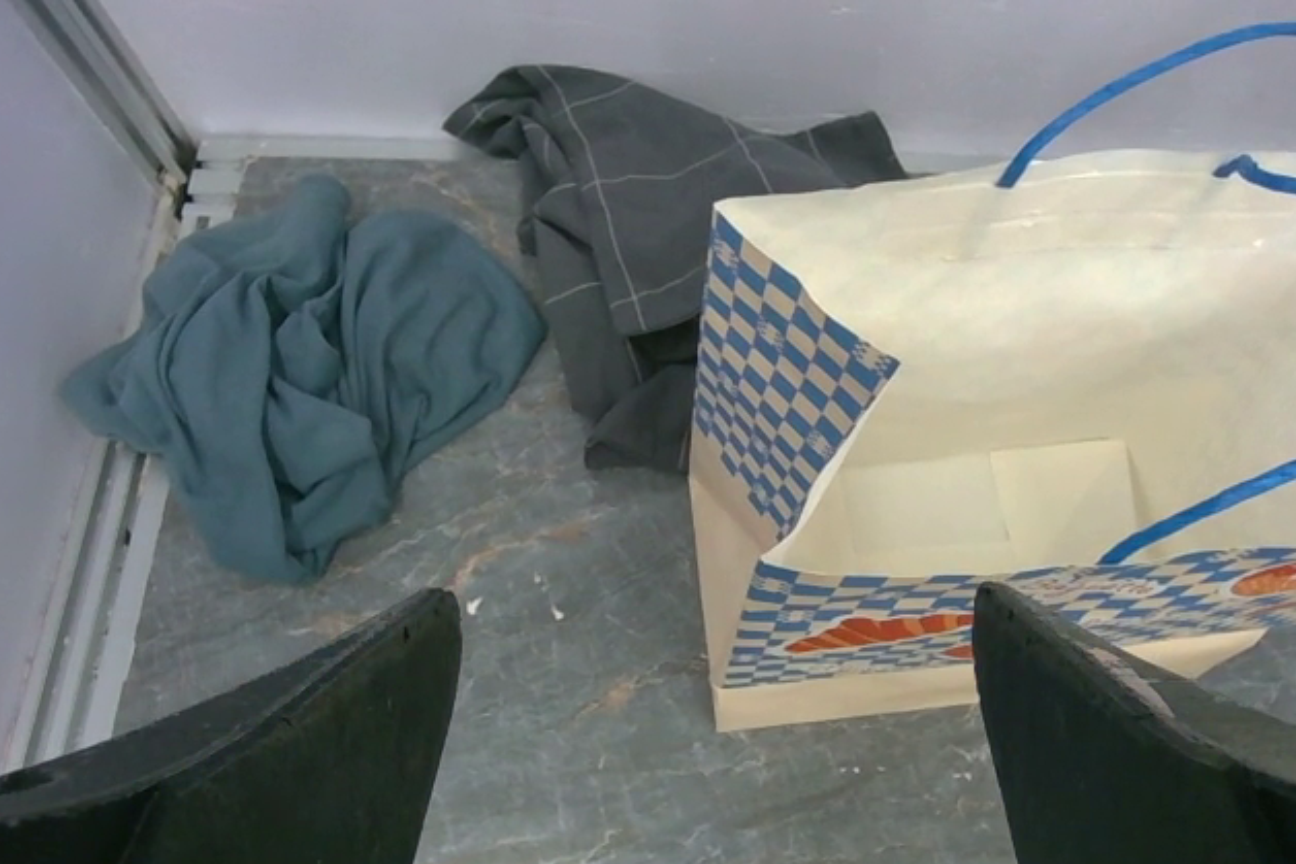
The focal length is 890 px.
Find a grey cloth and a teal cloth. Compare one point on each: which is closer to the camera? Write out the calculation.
Grey cloth: pixel (634, 159), depth ~ 55.3 cm
Teal cloth: pixel (335, 341), depth ~ 49.4 cm
Comparison: 49.4 < 55.3
Answer: teal cloth
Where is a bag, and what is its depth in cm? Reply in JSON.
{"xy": [1010, 361], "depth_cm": 40.6}
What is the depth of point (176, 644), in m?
0.484
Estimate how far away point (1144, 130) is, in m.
0.639
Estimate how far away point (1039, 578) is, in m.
0.250
